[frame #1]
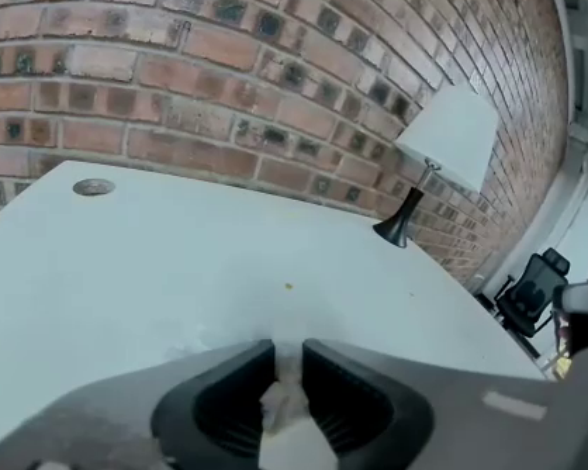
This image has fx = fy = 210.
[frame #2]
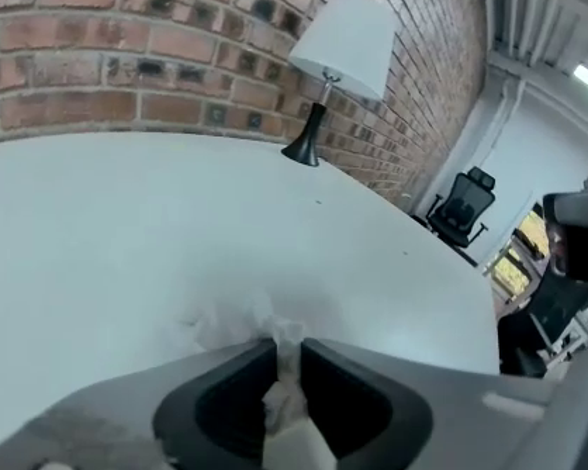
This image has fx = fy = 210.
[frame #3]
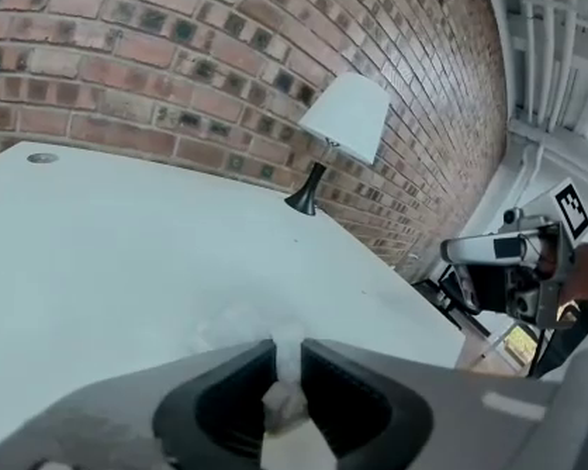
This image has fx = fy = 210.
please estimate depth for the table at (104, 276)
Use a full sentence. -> Seen from the camera, the table at (104, 276) lies at a depth of 0.147 meters.
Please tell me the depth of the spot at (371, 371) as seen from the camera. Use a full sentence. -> The camera's distance to the spot at (371, 371) comes out to 0.070 meters.
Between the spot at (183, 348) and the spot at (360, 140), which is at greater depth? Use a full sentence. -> For the spot at (183, 348) versus the spot at (360, 140), the deeper object is the spot at (360, 140).
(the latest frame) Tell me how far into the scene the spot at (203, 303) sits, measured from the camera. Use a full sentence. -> Looking through the camera, the spot at (203, 303) is about 0.183 meters away.
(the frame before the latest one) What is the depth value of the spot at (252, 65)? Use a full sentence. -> Measured from the camera, the spot at (252, 65) is 0.370 meters away.
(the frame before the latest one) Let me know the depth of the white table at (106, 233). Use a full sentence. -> From where the picture was taken, the white table at (106, 233) is about 0.130 meters away.
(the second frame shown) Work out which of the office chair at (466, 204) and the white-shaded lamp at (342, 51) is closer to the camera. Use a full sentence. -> Between the office chair at (466, 204) and the white-shaded lamp at (342, 51), the one that comes first in depth is the white-shaded lamp.
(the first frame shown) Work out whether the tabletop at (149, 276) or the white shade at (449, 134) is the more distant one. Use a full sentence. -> For the tabletop at (149, 276) versus the white shade at (449, 134), the deeper object is the white shade.
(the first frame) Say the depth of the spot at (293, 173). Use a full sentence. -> From the lens, the spot at (293, 173) is about 0.434 meters away.
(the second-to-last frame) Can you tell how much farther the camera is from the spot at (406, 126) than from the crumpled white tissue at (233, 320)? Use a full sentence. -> Depth-wise, the spot at (406, 126) exceeds the crumpled white tissue at (233, 320) by 0.921 meters.
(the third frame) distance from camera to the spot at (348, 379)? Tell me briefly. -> The depth of the spot at (348, 379) is 0.070 meters.
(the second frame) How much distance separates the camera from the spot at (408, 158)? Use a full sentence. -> Relative to the camera, the spot at (408, 158) sits at a depth of 1.388 meters.
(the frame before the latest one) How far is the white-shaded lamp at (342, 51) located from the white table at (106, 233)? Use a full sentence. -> As the crow flies, the white-shaded lamp at (342, 51) to the white table at (106, 233) is 0.430 meters.
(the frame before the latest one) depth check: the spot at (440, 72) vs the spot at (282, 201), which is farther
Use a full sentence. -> Of the spot at (440, 72) and the spot at (282, 201), the one sitting further away is the spot at (440, 72).
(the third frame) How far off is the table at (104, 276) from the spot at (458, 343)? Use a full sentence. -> Measured in 3D, the distance from the spot at (458, 343) to the table at (104, 276) is 0.534 meters.
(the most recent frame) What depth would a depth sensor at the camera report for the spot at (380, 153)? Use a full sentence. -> The z-distance from the camera to the spot at (380, 153) is 0.818 meters.
